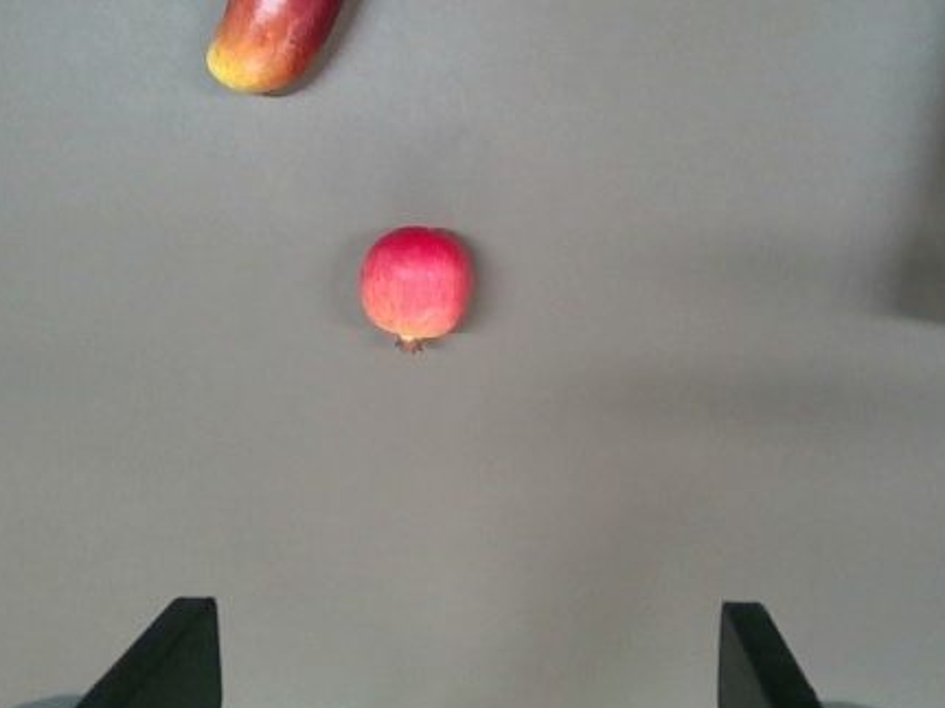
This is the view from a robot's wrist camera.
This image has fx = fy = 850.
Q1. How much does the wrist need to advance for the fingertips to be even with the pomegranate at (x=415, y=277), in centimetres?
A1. 40.3

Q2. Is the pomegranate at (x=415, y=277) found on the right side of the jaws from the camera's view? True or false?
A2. false

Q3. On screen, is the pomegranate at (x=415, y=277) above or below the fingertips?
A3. above

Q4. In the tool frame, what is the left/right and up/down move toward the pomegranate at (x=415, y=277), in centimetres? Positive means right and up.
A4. (-6.1, 5.9)

